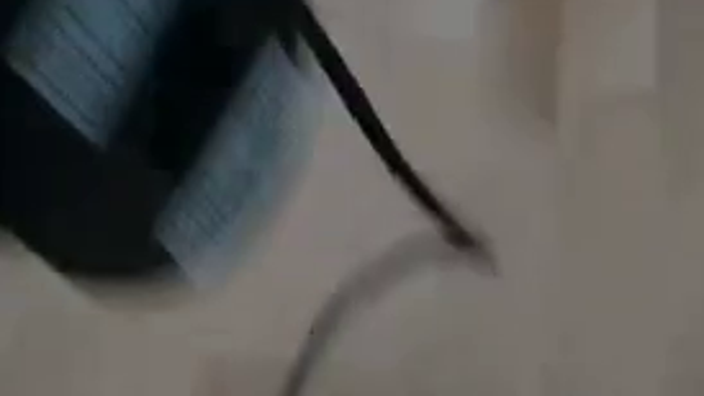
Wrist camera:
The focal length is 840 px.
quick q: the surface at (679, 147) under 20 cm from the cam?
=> No
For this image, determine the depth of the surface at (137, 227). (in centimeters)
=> Approx. 13 cm
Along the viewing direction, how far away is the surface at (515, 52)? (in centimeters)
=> Approx. 40 cm
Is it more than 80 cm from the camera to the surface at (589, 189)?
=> No
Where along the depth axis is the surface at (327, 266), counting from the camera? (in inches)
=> Approx. 13 in
